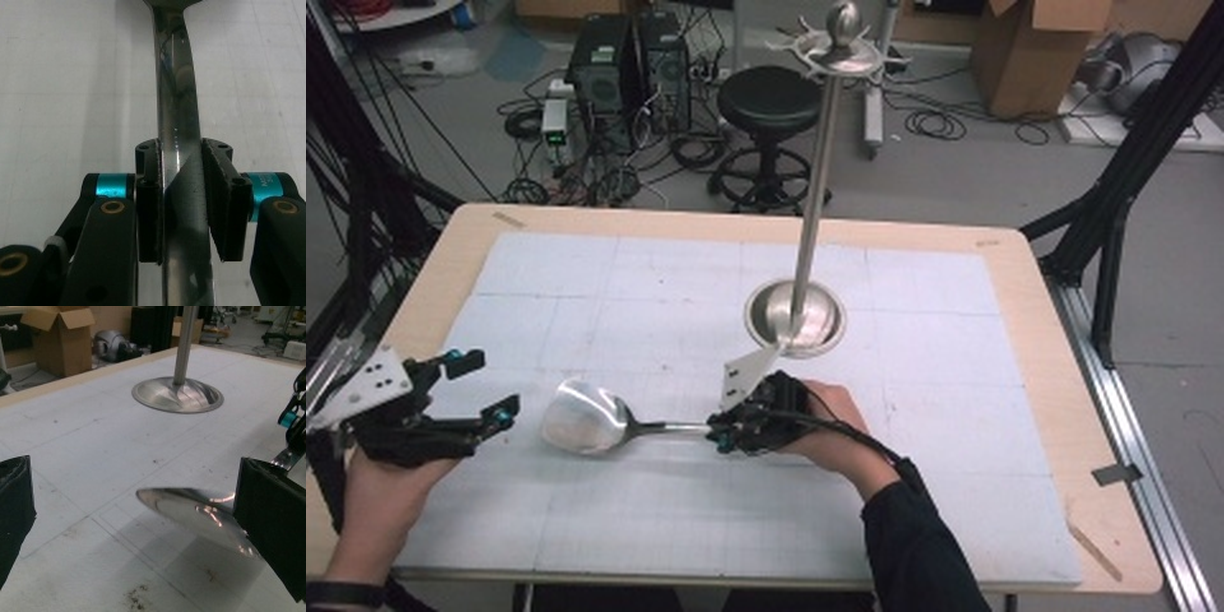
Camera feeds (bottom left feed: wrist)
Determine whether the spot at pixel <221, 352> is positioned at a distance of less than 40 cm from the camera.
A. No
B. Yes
A
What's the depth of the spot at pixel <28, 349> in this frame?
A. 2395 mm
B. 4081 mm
A
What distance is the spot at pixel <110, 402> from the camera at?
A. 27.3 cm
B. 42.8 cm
B
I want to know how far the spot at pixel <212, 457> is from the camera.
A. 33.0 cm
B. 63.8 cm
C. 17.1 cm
A
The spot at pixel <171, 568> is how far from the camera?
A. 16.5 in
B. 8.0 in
B
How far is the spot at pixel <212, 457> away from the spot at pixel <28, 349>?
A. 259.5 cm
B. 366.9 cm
A
